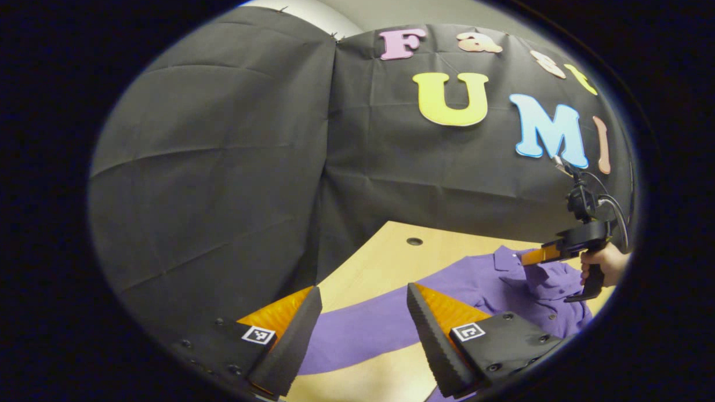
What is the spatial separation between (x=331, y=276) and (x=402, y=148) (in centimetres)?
66.8

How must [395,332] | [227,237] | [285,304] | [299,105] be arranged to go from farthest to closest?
[299,105]
[227,237]
[395,332]
[285,304]

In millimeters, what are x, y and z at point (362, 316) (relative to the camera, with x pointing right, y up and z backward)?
(8, -245, -283)

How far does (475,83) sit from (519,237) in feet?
2.637

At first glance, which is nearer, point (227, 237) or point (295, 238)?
point (227, 237)

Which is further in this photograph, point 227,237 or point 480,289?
point 227,237

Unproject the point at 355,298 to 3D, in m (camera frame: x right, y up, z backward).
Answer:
(-0.005, -0.228, -0.333)

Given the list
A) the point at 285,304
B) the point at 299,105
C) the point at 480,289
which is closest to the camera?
the point at 285,304

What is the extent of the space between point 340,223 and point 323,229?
145 mm

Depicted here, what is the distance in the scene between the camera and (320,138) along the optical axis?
104.2 centimetres

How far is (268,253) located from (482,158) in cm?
107.6

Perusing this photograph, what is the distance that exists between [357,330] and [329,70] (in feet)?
4.857

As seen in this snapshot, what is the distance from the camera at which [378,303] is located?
1.035ft

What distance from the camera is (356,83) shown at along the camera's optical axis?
2.820 ft

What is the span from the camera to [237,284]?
2.066 feet

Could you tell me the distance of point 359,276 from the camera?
411 mm

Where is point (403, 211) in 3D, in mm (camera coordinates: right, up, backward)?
(212, -53, -839)

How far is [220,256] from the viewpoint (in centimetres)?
57.5

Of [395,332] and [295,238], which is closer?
[395,332]

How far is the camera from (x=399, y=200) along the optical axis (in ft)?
2.764

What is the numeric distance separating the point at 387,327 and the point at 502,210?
673 mm

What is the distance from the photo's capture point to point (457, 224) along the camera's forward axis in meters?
0.710

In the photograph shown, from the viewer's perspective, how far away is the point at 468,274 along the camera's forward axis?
0.390 meters
